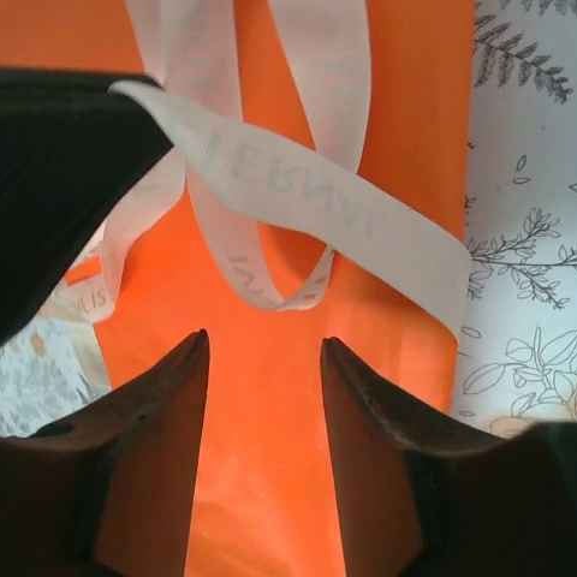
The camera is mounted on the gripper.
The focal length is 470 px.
Checking: how far is the orange paper at (267, 469) from my camera right now? Tell me briefly.
Answer: Looks like 22.9cm.
